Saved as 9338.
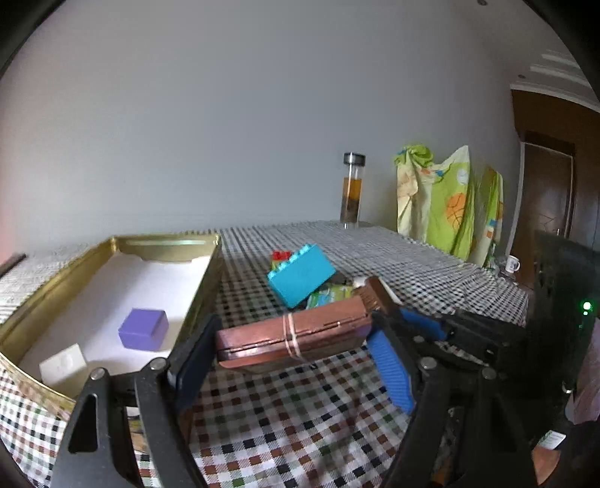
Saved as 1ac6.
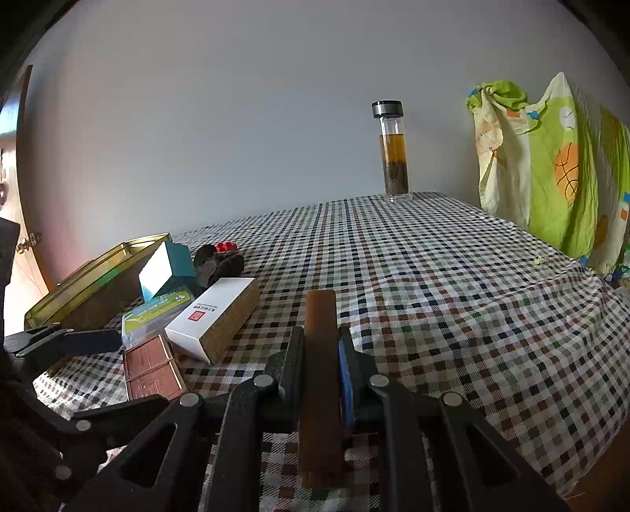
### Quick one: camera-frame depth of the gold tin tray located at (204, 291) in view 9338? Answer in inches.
7.8

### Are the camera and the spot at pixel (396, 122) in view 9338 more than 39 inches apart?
No.

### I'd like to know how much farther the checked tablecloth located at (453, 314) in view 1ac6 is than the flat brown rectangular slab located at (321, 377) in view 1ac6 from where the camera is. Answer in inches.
2.3

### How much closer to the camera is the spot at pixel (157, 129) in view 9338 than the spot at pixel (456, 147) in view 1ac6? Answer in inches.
2.9

